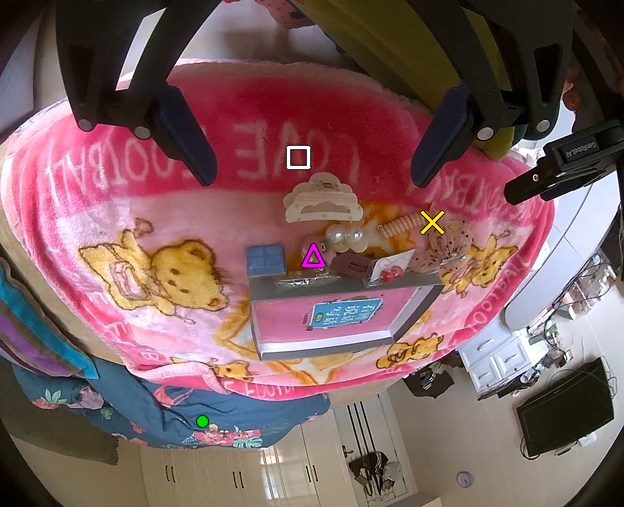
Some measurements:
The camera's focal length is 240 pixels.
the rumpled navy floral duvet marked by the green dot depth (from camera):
52 cm
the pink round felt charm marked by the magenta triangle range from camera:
26 cm
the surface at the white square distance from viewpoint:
21 cm
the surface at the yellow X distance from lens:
26 cm
